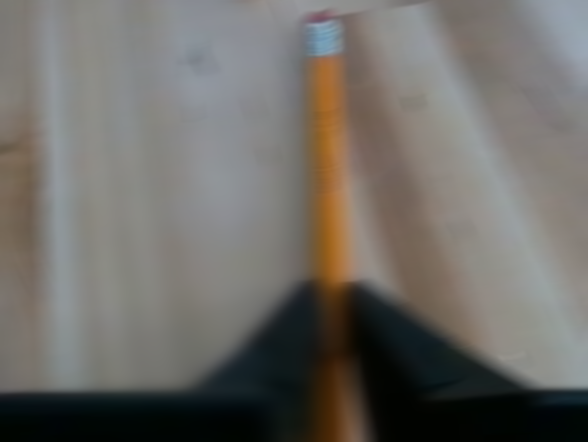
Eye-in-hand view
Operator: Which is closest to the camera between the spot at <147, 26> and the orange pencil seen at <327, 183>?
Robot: Pretty sure it's the orange pencil seen at <327, 183>.
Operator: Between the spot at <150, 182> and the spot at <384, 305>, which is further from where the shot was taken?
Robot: Probably the spot at <150, 182>.
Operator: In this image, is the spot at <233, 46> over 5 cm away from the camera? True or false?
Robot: True
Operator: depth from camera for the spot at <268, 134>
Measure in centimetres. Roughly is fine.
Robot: The spot at <268, 134> sits about 12 cm away.
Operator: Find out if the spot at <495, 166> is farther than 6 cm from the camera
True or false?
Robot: True
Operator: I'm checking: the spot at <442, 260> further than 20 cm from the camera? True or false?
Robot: False
